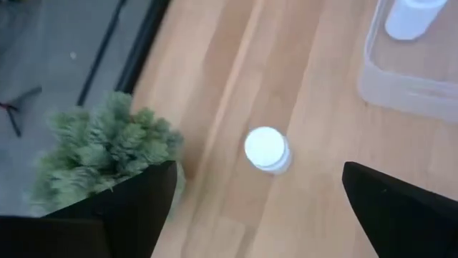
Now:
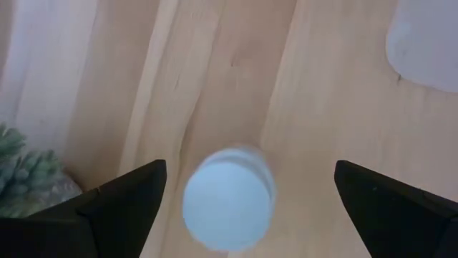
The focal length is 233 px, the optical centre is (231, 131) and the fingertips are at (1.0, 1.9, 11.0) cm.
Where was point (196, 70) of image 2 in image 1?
[250, 99]
